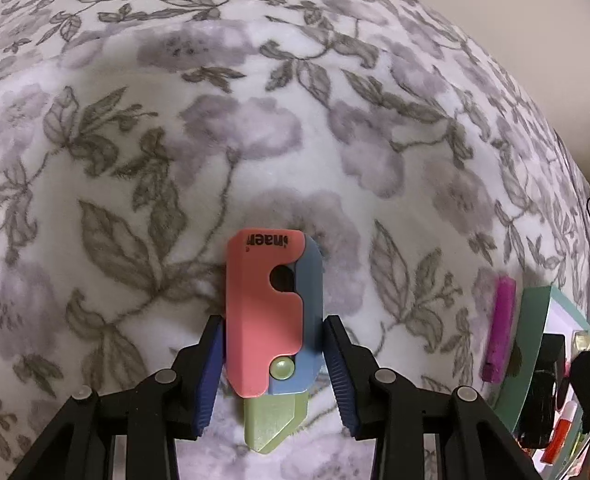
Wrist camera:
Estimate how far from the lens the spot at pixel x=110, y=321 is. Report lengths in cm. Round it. About 11 centimetres.
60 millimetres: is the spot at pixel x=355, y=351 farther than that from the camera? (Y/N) Y.
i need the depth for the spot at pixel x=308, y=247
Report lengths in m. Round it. About 0.12 metres.
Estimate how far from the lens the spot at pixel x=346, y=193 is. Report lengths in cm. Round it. About 15 centimetres.
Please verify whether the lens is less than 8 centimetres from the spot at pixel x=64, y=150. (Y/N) N.
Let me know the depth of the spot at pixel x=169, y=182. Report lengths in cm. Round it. About 13 centimetres.
